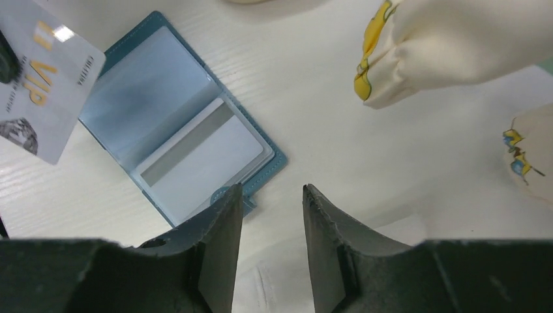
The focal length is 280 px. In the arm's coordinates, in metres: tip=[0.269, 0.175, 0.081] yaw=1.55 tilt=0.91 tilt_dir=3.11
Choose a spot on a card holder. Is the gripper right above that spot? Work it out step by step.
Card holder: pixel (164, 117)
Where the gripper would land: (271, 180)
Gap right in the picture ≈ -0.081 m
Gap up in the picture ≈ 0.049 m
Picture right, in the arm's axes = (cos(yaw), sin(yaw)) = (cos(1.55), sin(1.55)) = (0.021, 1.000)
Picture up, in the arm's axes = (-sin(yaw), cos(yaw)) = (-1.000, 0.021)
Move = gap right * picture right + gap up * picture up = -0.081 * (0.021, 1.000) + 0.049 * (-1.000, 0.021) = (-0.051, -0.080) m
Goal = tip + move = (0.269, 0.175) + (-0.051, -0.080) = (0.218, 0.095) m
Distance to move = sqrt((-0.051)^2 + (-0.080)^2) = 0.095 m
Lined up (within 0.02 m)? 0.095 >= 0.02, so no
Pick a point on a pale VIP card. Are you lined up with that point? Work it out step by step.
Pale VIP card: pixel (43, 98)
Where the gripper would land: (271, 180)
Gap right in the picture ≈ -0.120 m
Gap up in the picture ≈ 0.049 m
Picture right, in the arm's axes = (cos(yaw), sin(yaw)) = (cos(1.55), sin(1.55)) = (0.021, 1.000)
Picture up, in the arm's axes = (-sin(yaw), cos(yaw)) = (-1.000, 0.021)
Move = gap right * picture right + gap up * picture up = -0.120 * (0.021, 1.000) + 0.049 * (-1.000, 0.021) = (-0.052, -0.119) m
Goal = tip + move = (0.269, 0.175) + (-0.052, -0.119) = (0.217, 0.056) m
Distance to move = sqrt((-0.052)^2 + (-0.119)^2) = 0.130 m
Lined up (within 0.02 m)? 0.130 >= 0.02, so no
